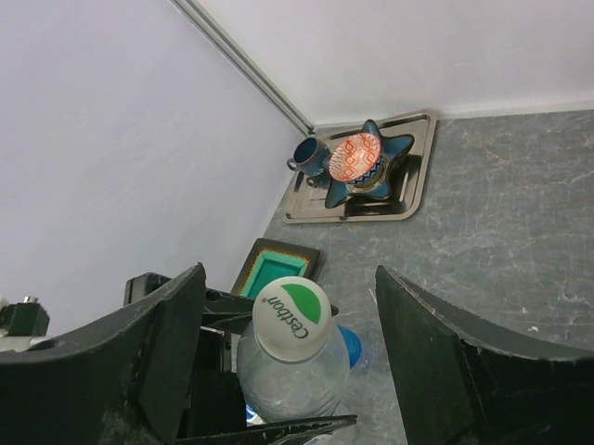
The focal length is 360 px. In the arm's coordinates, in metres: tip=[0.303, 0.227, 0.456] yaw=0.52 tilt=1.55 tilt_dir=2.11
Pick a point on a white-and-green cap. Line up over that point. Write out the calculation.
White-and-green cap: at (291, 308)
Where the gripper would land: (296, 277)
Error right in the image ~ -0.004 m
Error up in the image ~ -0.013 m
Image right, in the arm's axes = (cos(yaw), sin(yaw)) = (cos(0.52), sin(0.52)) = (0.868, 0.497)
Image up, in the arm's axes = (-sin(yaw), cos(yaw)) = (-0.497, 0.868)
Move = error right * image right + error up * image up = -0.004 * (0.868, 0.497) + (-0.013) * (-0.497, 0.868) = (0.003, -0.013) m
Goal = tip + move = (0.303, 0.227) + (0.003, -0.013) = (0.306, 0.214) m
Distance to move = sqrt(0.003**2 + (-0.013)**2) = 0.013 m
Lined up to begin with (within 0.02 m)? 0.013 < 0.02, so yes
